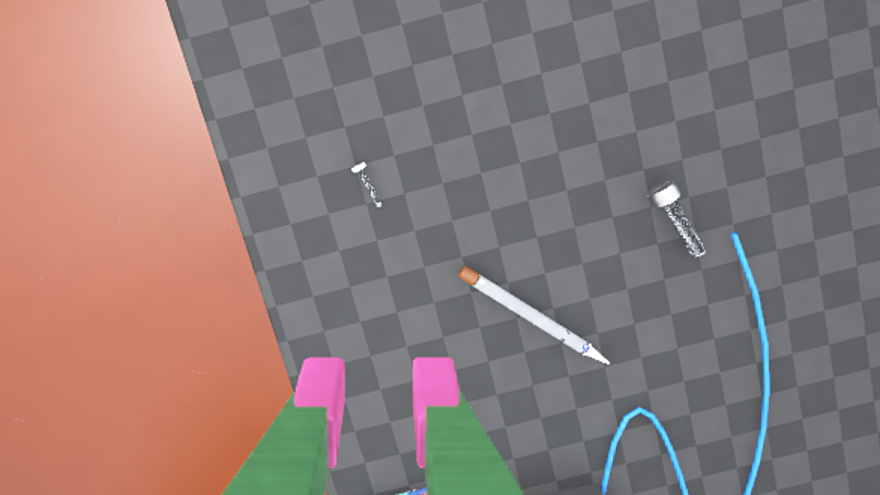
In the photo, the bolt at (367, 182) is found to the left of the gripper.
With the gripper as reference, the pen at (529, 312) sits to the right.
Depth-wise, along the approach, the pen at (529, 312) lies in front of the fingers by 11.6 inches.
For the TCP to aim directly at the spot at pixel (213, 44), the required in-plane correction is 4.3 inches to the left and 3.2 inches up.
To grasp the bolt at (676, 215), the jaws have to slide right.
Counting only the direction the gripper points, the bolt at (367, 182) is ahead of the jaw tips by 11.8 inches.
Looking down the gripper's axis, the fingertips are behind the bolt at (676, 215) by 11.6 inches.
